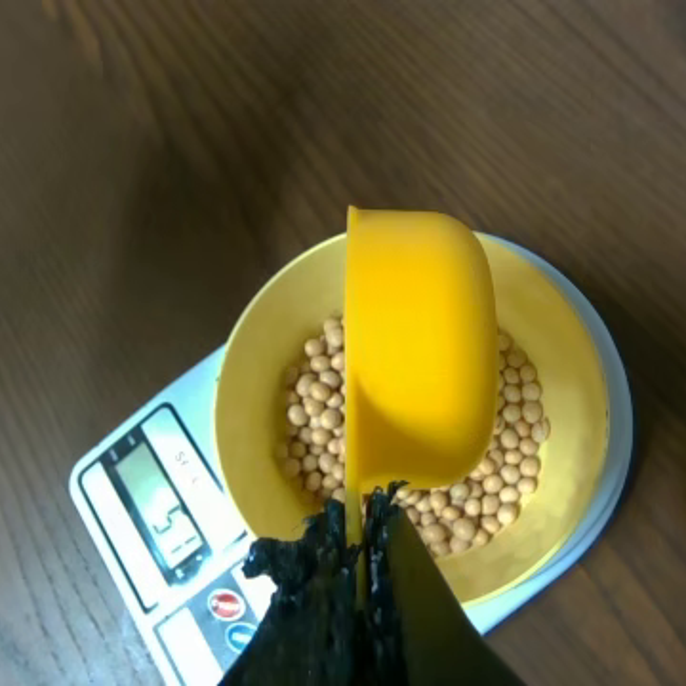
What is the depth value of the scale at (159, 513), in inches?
about 10.2 inches
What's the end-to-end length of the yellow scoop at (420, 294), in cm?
about 5.6 centimetres
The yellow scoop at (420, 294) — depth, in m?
about 0.117 metres
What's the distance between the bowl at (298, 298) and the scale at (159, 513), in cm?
about 11.5 centimetres
